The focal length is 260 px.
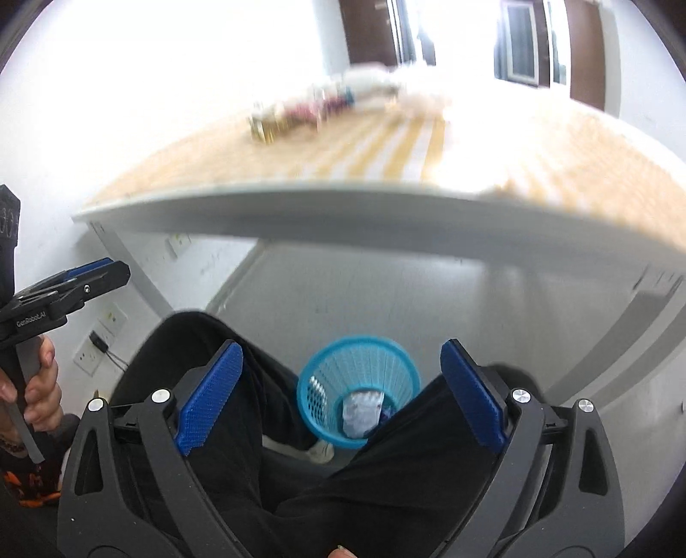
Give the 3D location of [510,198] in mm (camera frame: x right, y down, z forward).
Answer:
(86, -38, 110)

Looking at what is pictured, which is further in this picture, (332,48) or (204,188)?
(332,48)

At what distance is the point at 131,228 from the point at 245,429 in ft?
1.051

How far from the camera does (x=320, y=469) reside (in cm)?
29.6

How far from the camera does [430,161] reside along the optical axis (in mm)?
146

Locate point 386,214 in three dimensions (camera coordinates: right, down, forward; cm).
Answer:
(2.5, -3.2, 14.3)

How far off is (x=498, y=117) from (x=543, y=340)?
0.839m

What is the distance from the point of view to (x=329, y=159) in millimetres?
169

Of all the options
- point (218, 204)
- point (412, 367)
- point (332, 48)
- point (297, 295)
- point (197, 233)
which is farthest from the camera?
point (332, 48)

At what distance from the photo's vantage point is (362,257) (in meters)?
1.187

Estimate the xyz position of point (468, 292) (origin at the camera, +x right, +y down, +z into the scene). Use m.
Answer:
(0.497, 0.075, 0.944)

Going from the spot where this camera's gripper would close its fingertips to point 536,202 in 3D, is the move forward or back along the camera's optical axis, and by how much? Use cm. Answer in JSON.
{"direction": "back", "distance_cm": 2.5}

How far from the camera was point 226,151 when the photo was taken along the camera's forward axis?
0.871 ft

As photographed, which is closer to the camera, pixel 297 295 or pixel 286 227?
pixel 286 227

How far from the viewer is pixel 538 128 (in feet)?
0.661

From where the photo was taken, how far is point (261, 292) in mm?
1133

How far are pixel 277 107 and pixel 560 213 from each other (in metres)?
0.286

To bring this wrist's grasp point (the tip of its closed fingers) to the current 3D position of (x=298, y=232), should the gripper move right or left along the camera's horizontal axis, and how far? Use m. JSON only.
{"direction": "left", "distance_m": 0.032}

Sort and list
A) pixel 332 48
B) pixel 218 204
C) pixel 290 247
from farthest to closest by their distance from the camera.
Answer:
pixel 332 48 > pixel 290 247 > pixel 218 204

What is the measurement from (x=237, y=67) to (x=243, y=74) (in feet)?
0.190

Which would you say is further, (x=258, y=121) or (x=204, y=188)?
(x=258, y=121)

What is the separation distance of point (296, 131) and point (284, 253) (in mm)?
1072

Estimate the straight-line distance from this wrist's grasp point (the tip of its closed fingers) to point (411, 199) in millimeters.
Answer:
83

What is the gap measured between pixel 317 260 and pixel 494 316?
80.4 cm

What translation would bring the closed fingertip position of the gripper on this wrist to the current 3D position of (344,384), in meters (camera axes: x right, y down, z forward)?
(0.009, 0.291, 0.596)

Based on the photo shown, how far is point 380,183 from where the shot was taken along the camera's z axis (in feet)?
0.439

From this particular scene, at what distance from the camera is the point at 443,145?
166 millimetres
